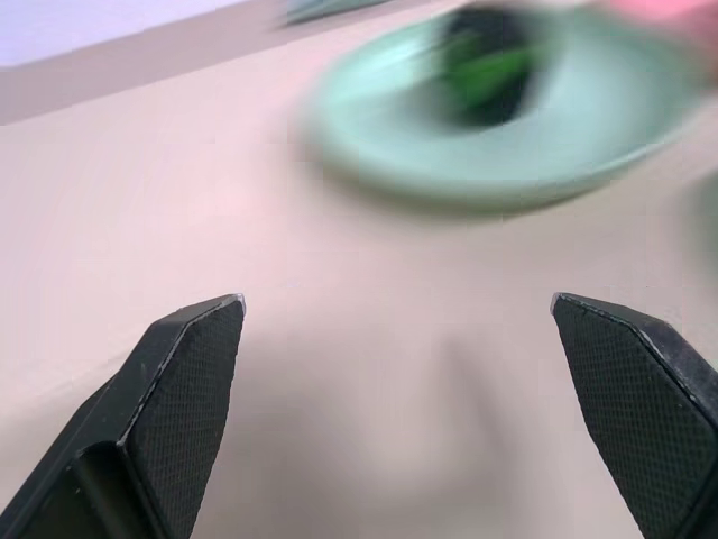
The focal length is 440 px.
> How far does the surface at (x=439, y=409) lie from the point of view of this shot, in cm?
12.8cm
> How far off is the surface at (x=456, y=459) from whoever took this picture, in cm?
11.5cm
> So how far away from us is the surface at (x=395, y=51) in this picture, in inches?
11.7in
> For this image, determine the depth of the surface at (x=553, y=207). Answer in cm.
18.2cm
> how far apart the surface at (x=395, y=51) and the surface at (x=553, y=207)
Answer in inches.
7.0in
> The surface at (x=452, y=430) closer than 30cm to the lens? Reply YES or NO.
YES
